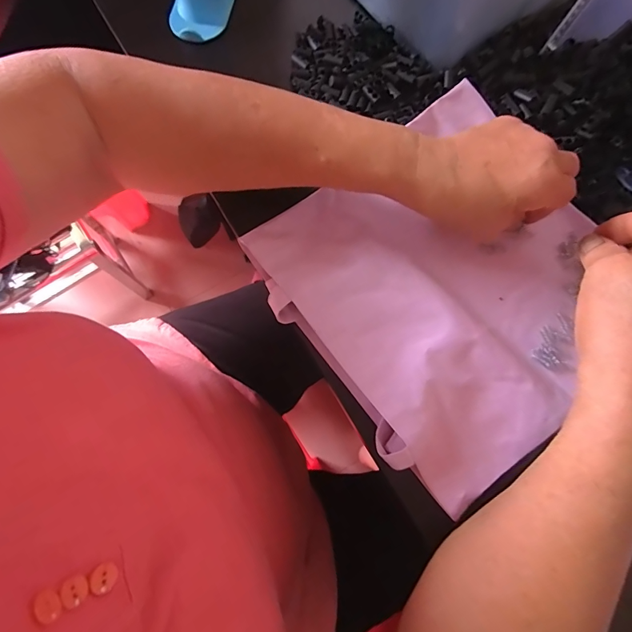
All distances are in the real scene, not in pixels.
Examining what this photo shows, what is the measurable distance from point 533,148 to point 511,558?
0.25 m

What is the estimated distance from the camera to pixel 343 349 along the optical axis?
28.3cm

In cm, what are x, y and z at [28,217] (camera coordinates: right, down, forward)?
(-16.0, -5.5, 21.5)

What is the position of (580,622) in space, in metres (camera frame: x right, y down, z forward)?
(0.132, 0.152, 0.192)

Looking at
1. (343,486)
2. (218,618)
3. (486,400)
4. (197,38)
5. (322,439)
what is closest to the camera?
(218,618)

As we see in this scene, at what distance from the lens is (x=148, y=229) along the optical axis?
1.13 meters

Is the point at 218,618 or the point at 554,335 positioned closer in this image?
the point at 218,618

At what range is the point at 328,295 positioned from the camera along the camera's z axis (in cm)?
28.8

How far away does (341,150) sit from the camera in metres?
0.25

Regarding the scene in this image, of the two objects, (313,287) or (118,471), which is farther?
(313,287)

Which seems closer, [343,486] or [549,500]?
[549,500]

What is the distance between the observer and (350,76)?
0.35 m

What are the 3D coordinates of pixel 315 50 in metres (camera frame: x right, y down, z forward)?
(0.000, -0.247, 0.360)

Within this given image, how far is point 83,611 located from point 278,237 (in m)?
0.25

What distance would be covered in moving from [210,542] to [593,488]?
0.676ft

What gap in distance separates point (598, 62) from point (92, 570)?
51.9cm

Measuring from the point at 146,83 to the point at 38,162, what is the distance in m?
0.08

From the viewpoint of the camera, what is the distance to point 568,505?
202 mm

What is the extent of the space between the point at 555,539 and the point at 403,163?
23.3 cm

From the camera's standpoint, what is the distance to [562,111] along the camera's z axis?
0.33 m

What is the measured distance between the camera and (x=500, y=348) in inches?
11.35

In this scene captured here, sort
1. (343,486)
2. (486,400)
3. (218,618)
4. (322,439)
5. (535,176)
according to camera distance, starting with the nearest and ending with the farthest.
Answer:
(218,618) → (535,176) → (486,400) → (343,486) → (322,439)

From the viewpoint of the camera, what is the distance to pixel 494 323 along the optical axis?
306mm
